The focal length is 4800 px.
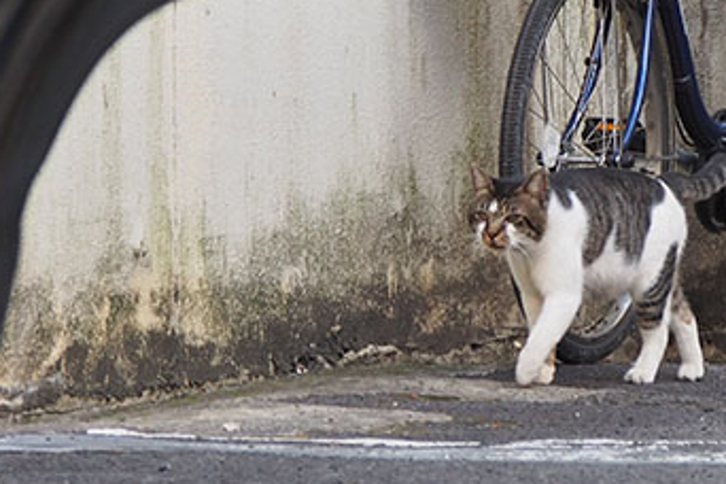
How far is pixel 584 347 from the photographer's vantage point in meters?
13.7

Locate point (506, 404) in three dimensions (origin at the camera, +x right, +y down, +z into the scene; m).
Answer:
(0.35, 0.39, 11.56)

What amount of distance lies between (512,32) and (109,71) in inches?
114

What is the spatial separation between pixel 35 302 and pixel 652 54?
113 inches

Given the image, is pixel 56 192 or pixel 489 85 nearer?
pixel 56 192

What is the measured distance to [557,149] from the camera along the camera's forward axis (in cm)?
1307

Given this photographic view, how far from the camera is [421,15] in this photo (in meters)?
13.5

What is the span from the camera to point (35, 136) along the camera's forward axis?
3835 millimetres

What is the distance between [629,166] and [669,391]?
918 millimetres

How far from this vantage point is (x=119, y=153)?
38.0 ft

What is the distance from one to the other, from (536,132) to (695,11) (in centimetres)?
196

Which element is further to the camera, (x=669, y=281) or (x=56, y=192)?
(x=669, y=281)

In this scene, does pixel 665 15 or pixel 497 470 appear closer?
pixel 497 470

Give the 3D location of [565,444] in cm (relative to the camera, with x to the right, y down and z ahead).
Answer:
(42, 42, 984)

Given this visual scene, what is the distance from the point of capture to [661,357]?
524 inches

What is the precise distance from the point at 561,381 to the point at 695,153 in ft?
3.21

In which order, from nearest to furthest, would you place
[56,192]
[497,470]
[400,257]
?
[497,470], [56,192], [400,257]

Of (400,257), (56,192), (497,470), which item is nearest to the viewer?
(497,470)

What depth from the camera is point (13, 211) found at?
12.6 feet

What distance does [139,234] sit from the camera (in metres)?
11.7

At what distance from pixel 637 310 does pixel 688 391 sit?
878mm

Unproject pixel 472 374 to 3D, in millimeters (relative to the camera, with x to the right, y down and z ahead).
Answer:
(294, 357, 12916)

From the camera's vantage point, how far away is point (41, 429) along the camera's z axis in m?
10.3
